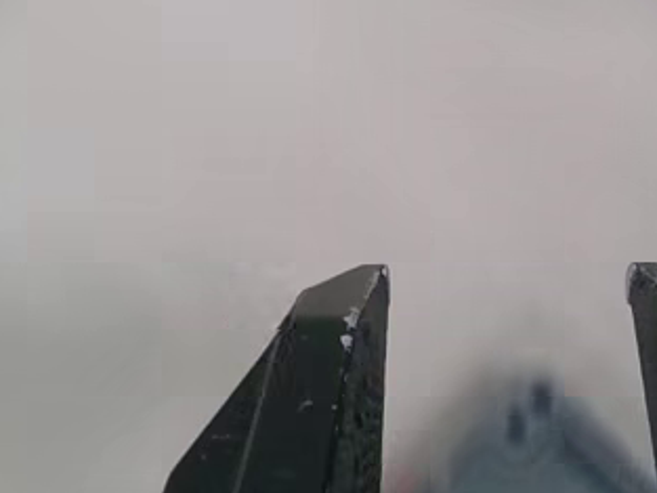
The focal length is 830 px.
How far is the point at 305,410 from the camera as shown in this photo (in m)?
0.068

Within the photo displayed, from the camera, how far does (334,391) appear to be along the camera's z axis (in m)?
0.070

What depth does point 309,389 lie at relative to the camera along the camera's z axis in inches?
2.77

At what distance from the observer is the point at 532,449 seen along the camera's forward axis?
6.79 inches
